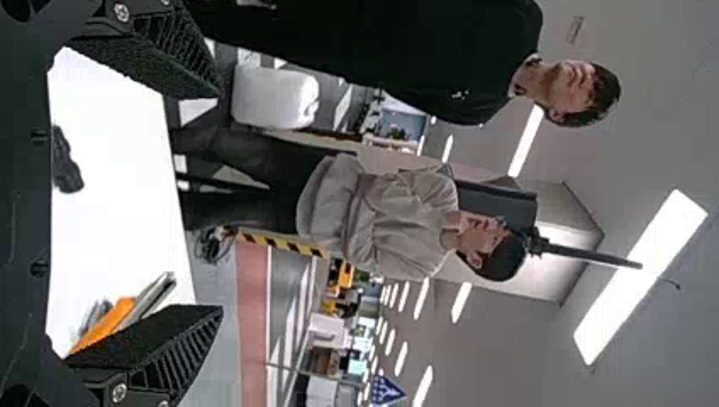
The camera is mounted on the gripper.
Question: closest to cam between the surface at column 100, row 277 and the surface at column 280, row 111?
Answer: The surface at column 100, row 277

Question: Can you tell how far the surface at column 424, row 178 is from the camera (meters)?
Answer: 1.39 meters

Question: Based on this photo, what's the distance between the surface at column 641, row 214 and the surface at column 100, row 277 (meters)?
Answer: 2.72 meters

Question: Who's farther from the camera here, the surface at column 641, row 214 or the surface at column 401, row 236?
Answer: The surface at column 641, row 214

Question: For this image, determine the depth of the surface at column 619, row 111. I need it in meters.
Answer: 2.66 meters

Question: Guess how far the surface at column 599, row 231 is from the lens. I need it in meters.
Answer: 2.54 meters

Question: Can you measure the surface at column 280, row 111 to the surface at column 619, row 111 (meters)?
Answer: 2.43 meters

